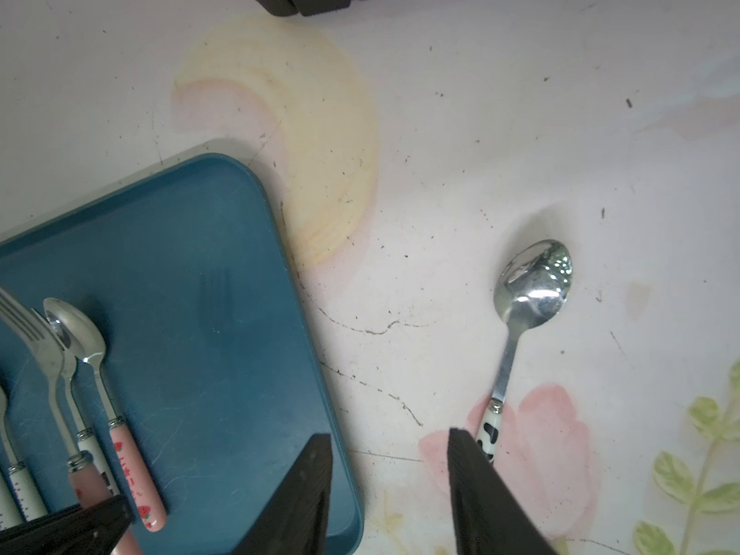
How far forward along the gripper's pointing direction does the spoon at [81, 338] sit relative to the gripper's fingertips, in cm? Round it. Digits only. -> 12
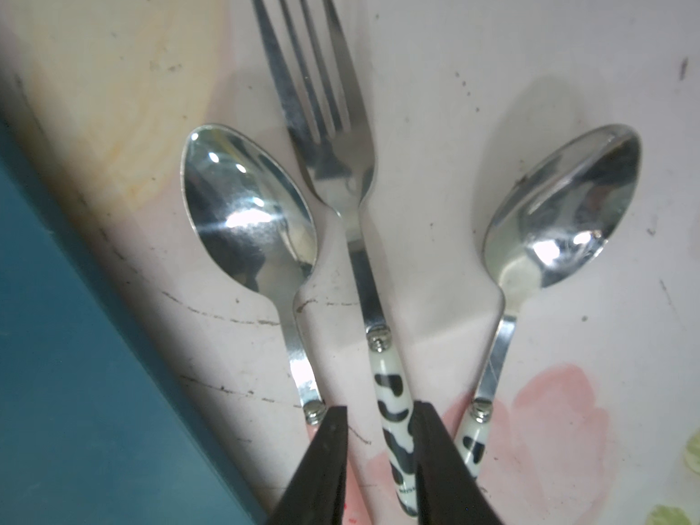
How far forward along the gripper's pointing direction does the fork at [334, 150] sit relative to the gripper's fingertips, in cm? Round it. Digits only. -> 3
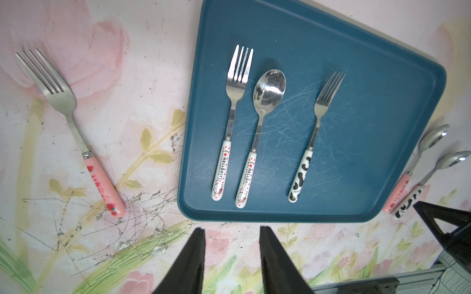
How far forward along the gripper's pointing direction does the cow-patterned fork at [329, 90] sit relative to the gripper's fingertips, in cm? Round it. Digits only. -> 16
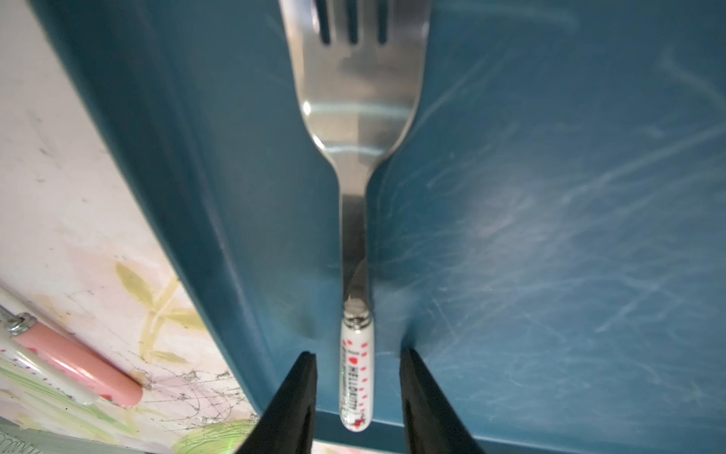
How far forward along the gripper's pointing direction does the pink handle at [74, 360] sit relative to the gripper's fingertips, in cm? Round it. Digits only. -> 3
